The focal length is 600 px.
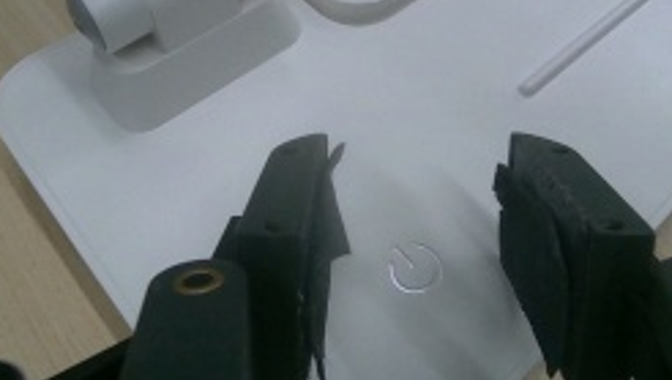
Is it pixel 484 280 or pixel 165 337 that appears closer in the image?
pixel 165 337

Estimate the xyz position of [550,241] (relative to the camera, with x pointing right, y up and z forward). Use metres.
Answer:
(0.027, -0.007, 0.075)

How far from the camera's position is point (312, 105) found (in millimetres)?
129

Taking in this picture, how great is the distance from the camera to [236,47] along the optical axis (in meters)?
0.129

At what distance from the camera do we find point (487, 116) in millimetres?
126

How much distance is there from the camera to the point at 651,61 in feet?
0.440

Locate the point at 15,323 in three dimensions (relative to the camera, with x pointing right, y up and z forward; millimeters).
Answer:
(-64, -26, 124)

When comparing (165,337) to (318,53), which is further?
(318,53)

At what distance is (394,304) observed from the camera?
10.7 centimetres

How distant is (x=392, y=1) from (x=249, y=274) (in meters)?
0.093

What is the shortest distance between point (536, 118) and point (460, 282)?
0.042 metres

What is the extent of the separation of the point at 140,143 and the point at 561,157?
0.084 m

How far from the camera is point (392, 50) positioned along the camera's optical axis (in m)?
0.136

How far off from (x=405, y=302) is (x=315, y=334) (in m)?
0.034

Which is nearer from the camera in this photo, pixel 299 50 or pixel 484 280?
pixel 484 280

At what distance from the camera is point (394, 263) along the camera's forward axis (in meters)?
0.110

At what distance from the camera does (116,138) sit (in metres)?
0.126
